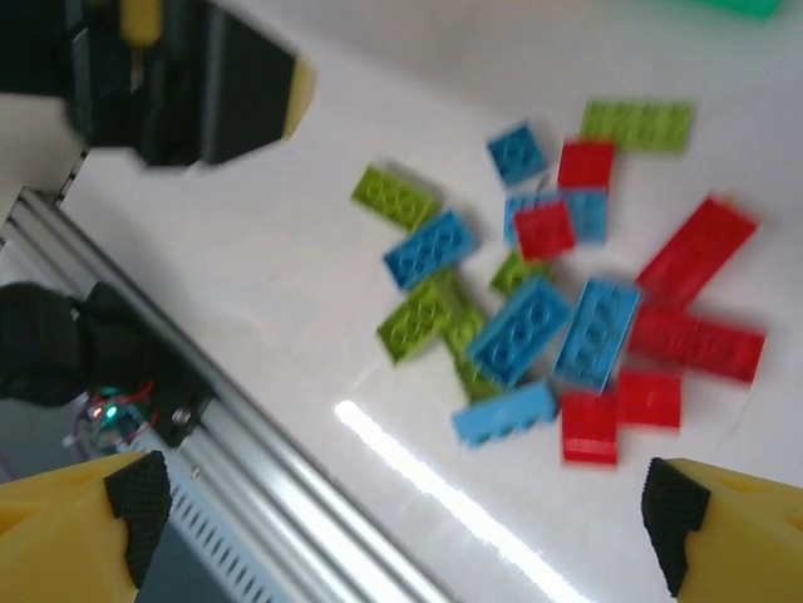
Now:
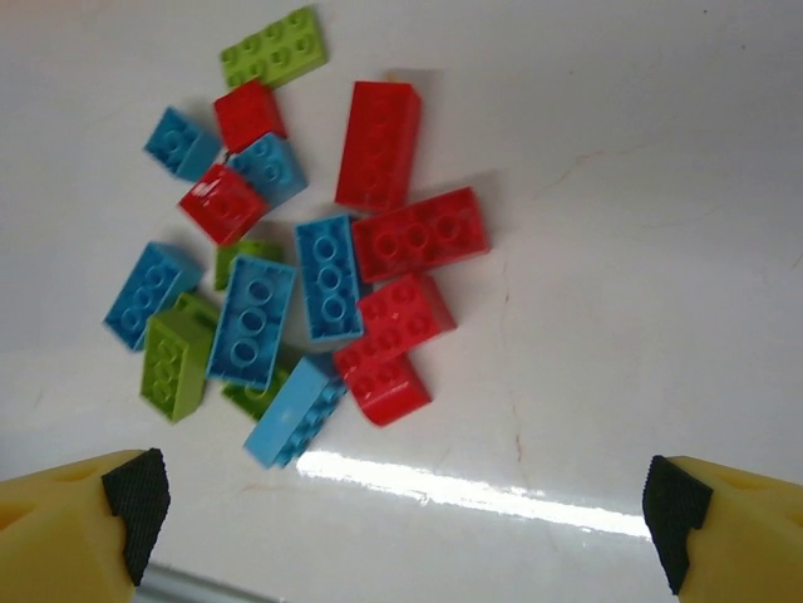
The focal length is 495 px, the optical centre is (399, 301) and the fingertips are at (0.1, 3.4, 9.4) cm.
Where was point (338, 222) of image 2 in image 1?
[625, 293]
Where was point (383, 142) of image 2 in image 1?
[703, 253]
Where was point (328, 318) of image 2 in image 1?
[573, 361]
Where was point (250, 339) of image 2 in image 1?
[512, 346]
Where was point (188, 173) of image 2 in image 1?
[511, 183]
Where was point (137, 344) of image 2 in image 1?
[404, 287]
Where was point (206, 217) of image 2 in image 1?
[526, 234]
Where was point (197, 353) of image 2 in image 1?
[450, 324]
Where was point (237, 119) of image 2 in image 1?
[579, 165]
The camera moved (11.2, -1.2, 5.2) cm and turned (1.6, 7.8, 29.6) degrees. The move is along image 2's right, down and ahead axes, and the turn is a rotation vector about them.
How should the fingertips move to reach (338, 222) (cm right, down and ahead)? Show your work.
Match in image 1: (625, 293)
Lens distortion: small
With the camera's turn undone = (625, 293) rotated by (-1.6, -7.8, -29.6) degrees = (522, 218)
Shift in x = 522 - 338 = 184 px
Pixels from centre = 522 - 399 = 123 px
Depth = (focal length * move right - pixels from centre * move ahead) / shift = (495 * 11.2 - 123 * 5.2) / 184 = (5544 - 639.6) / 184 = 4904.4 / 184 = 26.7 cm
Right of the camera = (x - centre x) * depth / focal length = (338 - 399) * 26.7 / 495 = -3.3 cm
Down from the camera = (y - centre y) * depth / focal length = (222 - 301) * 26.7 / 495 = -4.3 cm
Offset = (right, down, depth) - fingertips = (-3.3, -4.3, 26.7) - (0.1, 3.4, 9.4) = (-3.4, -7.7, 17.3) cm
Would closing now pinch that exact spot? no
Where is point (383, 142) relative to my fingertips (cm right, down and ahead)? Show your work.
Match in image 1: (703, 253)
Lens distortion: small
With the camera's turn undone = (703, 253) rotated by (-1.6, -7.8, -29.6) degrees = (564, 151)
Shift in x = 564 - 383 = 181 px
Pixels from centre = 564 - 399 = 165 px
Depth = (focal length * move right - pixels from centre * move ahead) / shift = (495 * 11.2 - 165 * 5.2) / 181 = (5544 - 858) / 181 = 4686 / 181 = 25.9 cm
Right of the camera = (x - centre x) * depth / focal length = (383 - 399) * 25.9 / 495 = -0.8 cm
Down from the camera = (y - centre y) * depth / focal length = (142 - 301) * 25.9 / 495 = -8.3 cm
Offset = (right, down, depth) - fingertips = (-0.8, -8.3, 25.9) - (0.1, 3.4, 9.4) = (-0.9, -11.7, 16.5) cm
Would closing now pinch that exact spot? no
